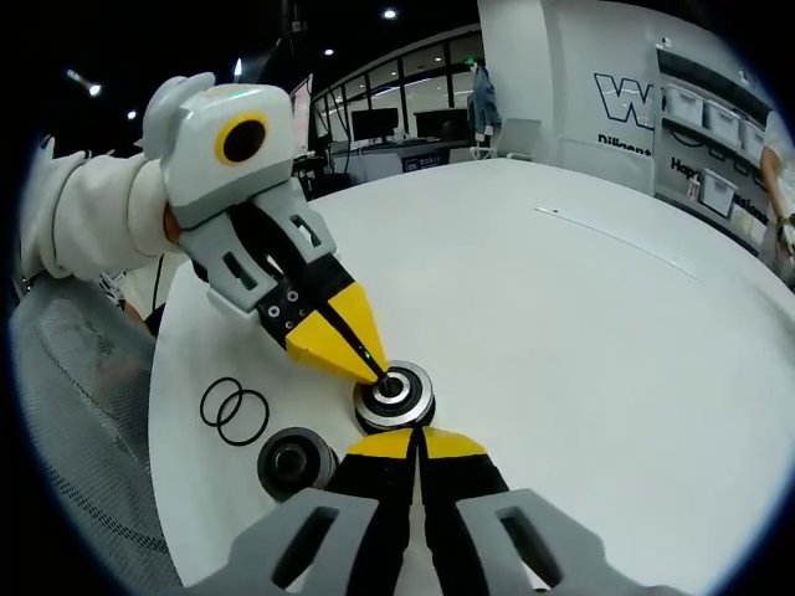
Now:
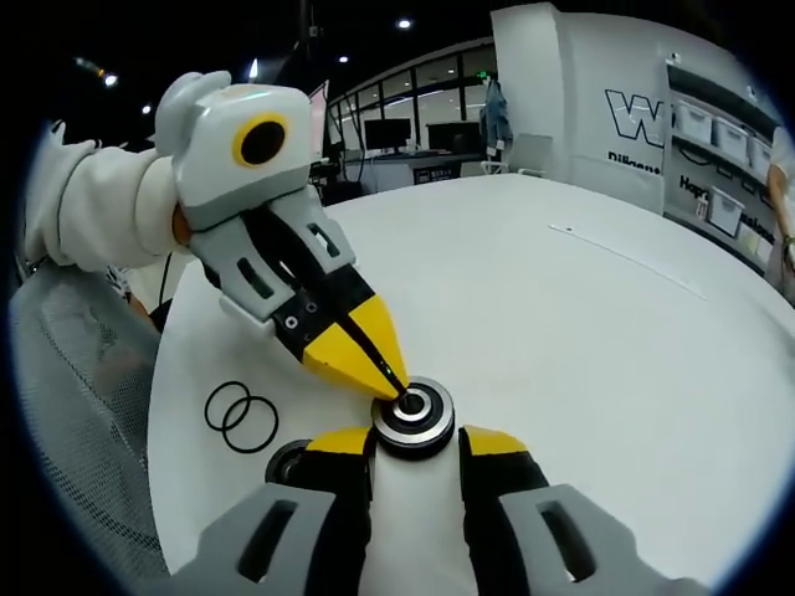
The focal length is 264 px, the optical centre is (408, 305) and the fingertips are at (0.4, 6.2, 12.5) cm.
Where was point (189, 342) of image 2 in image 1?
[184, 341]
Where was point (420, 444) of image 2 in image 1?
[399, 426]
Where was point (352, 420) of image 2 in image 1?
[338, 407]
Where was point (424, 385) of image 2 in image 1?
[404, 369]
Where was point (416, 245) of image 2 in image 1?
[402, 232]
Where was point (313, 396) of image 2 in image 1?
[302, 386]
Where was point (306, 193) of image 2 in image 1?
[289, 186]
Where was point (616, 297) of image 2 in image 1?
[605, 278]
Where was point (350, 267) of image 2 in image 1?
[331, 256]
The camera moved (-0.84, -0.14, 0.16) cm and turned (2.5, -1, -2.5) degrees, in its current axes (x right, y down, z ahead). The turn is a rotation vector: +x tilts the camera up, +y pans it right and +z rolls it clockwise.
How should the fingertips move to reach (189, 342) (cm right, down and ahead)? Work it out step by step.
In image 1: (184, 341)
Lens distortion: too large to triangulate
Estimated depth ≈ 20.7 cm
Right of the camera ≈ -23.4 cm
Down from the camera ≈ 3.9 cm
Offset = (right, down, depth) - fingertips = (-23.4, 3.9, 20.7) - (0.4, 6.2, 12.5) = (-23.8, -2.3, 8.2) cm
Between the fingers? no
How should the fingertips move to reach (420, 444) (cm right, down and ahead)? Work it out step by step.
In image 1: (399, 426)
Lens distortion: too large to triangulate
Estimated depth ≈ 11.1 cm
Right of the camera ≈ 0.6 cm
Down from the camera ≈ 6.5 cm
Offset = (right, down, depth) - fingertips = (0.6, 6.5, 11.1) - (0.4, 6.2, 12.5) = (0.2, 0.3, -1.4) cm
Between the fingers? yes
